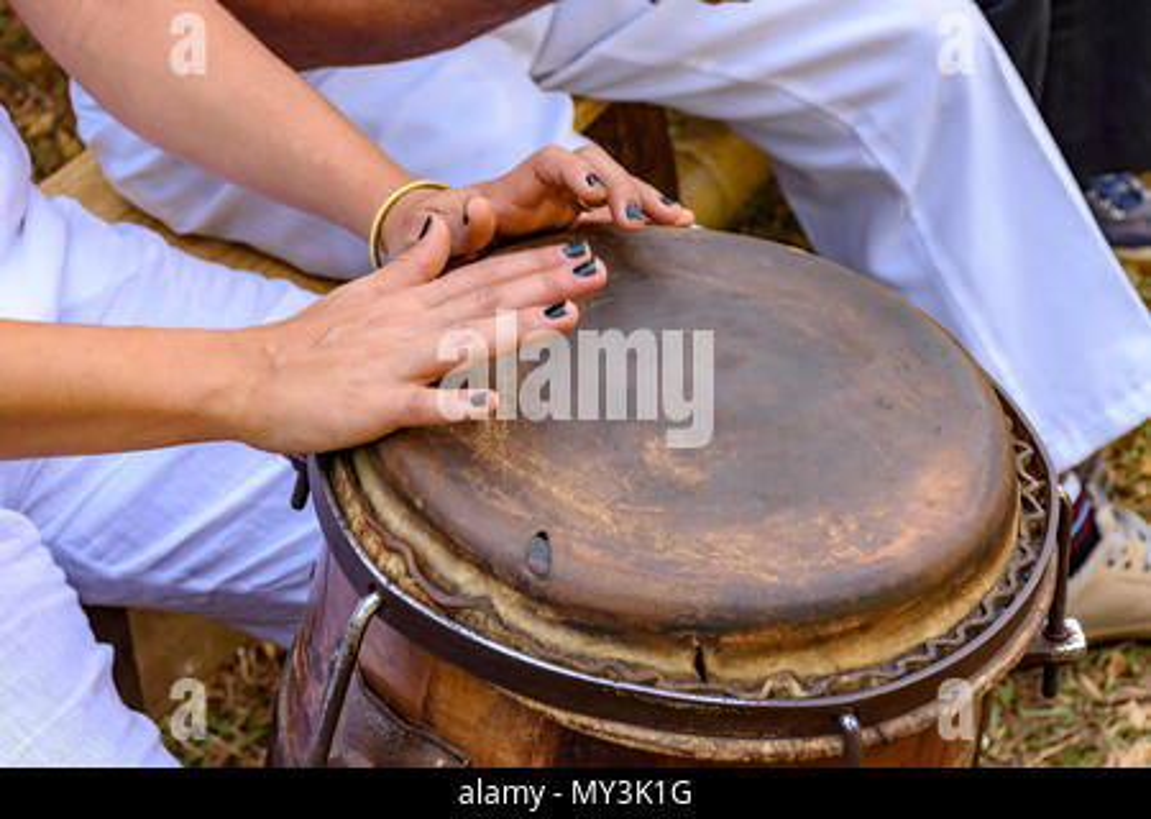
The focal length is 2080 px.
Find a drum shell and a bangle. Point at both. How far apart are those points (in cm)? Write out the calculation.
Drum shell: at (510, 720), depth ≈ 92.5 cm
Bangle: at (387, 208), depth ≈ 112.5 cm
Gap across the image ≈ 25.8 cm
Depth gap = 112.5 − 92.5 = 20.0 cm
Total distance = √(gap across the image² + depth gap²) = √(25.8² + 20.0²) = 32.6 cm
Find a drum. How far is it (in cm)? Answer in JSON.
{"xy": [689, 536], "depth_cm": 89.6}
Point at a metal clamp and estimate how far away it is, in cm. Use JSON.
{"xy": [1057, 620], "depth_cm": 101.4}
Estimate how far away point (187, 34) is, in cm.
114.0
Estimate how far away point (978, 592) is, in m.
0.926
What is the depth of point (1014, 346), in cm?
140.9
